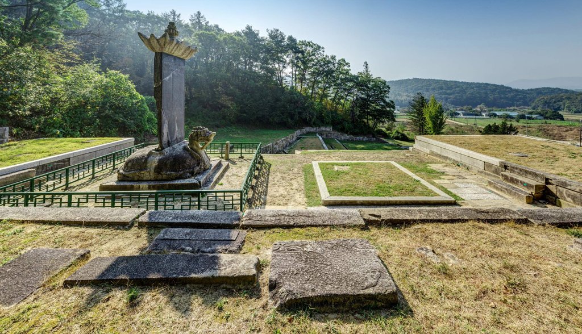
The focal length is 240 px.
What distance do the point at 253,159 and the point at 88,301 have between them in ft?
19.9

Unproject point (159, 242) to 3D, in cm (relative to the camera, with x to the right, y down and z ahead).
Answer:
(-152, 87, 277)

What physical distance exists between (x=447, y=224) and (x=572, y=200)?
14.7ft

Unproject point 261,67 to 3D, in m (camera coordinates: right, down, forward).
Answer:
(-3.80, -12.94, 31.03)

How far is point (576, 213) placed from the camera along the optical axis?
12.2 feet

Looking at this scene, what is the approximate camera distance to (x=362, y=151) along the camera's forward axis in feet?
43.4

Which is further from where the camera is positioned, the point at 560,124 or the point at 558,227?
the point at 560,124

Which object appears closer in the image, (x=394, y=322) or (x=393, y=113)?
(x=394, y=322)

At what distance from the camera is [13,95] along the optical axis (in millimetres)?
9602

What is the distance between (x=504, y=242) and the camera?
9.62 feet

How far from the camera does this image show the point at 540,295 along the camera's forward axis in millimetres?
2014

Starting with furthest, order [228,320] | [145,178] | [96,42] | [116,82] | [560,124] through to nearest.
1. [560,124]
2. [96,42]
3. [116,82]
4. [145,178]
5. [228,320]

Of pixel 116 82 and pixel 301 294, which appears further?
pixel 116 82

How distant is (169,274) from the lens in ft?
6.93

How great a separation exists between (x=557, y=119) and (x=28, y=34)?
92630mm

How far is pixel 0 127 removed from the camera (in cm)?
887

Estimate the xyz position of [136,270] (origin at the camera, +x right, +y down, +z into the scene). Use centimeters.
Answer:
(-138, 92, 213)

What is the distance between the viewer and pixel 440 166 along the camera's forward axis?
9.77 metres

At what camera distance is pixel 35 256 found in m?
2.31

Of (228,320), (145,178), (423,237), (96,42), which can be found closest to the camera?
(228,320)

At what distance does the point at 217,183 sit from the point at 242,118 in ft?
72.1

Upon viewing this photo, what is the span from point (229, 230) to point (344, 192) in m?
3.91

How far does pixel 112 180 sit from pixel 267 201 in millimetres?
4326
